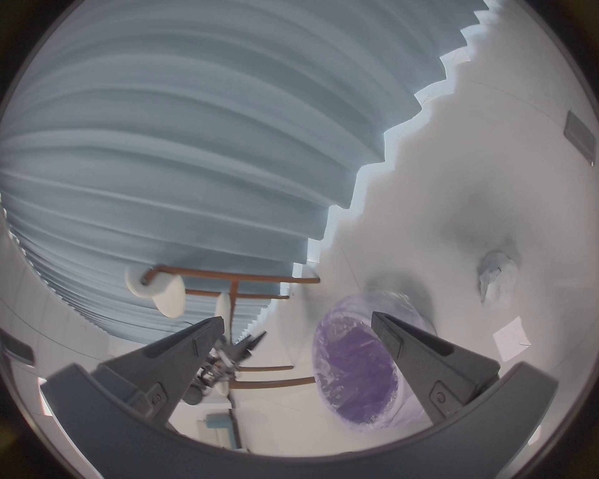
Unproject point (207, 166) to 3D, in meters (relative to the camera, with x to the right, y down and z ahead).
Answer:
(-0.293, -0.234, 0.452)

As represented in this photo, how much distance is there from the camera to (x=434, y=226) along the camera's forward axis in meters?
0.333

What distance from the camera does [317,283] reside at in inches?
29.83

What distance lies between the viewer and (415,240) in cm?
37.9

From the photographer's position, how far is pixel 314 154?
0.498 m

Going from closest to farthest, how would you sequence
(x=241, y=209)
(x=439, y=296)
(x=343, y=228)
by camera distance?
(x=439, y=296)
(x=241, y=209)
(x=343, y=228)

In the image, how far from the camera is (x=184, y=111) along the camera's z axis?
0.989 feet

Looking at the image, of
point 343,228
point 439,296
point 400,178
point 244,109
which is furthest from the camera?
point 343,228

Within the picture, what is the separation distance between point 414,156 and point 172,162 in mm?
750

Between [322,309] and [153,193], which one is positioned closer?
[153,193]

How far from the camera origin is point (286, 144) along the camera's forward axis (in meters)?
0.451

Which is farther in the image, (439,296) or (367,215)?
(367,215)

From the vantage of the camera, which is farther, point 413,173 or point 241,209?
point 241,209

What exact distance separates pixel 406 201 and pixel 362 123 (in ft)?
0.893

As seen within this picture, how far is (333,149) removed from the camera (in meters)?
0.493

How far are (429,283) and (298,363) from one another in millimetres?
763

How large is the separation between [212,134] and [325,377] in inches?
25.56

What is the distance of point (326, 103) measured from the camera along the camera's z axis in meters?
0.349

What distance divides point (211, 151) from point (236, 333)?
191.5 centimetres

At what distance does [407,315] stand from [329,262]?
1.575ft

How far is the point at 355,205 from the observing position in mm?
612

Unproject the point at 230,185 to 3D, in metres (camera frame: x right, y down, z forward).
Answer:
(-0.233, -0.182, 0.508)

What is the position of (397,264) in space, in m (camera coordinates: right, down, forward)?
(0.281, 0.071, 0.420)
